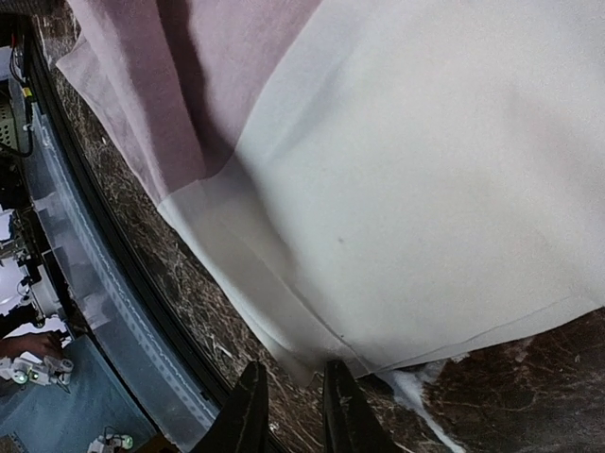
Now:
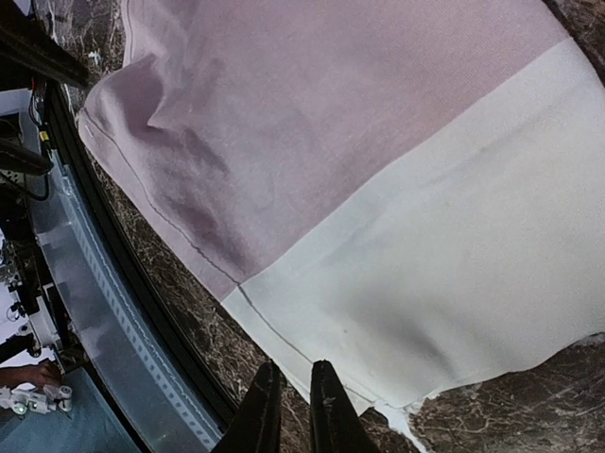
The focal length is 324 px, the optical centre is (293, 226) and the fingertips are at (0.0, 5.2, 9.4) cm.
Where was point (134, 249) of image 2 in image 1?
[102, 189]
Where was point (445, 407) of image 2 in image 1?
[476, 373]
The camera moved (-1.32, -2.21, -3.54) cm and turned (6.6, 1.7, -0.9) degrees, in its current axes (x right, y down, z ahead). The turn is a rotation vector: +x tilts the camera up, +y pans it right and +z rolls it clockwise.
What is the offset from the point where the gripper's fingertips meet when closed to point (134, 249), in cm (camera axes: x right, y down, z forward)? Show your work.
Match in image 1: (102, 189)
Lens distortion: too large to triangulate
Depth by eye: about 21.8 cm
Right of the camera: about -11.7 cm
Down from the camera: about 1.7 cm
Offset = (right, down, depth) - fingertips = (-11.7, 1.7, 21.8) - (0.0, 5.2, 9.4) = (-11.7, -3.5, 12.4) cm
Between the fingers? no
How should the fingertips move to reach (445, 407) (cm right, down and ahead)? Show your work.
Match in image 1: (476, 373)
Lens distortion: too large to triangulate
Depth by eye: about 9.9 cm
Right of the camera: about 5.7 cm
Down from the camera: about 6.8 cm
Offset = (right, down, depth) - fingertips = (5.7, 6.8, 9.9) - (0.0, 5.2, 9.4) = (5.7, 1.6, 0.5) cm
Between the fingers? no
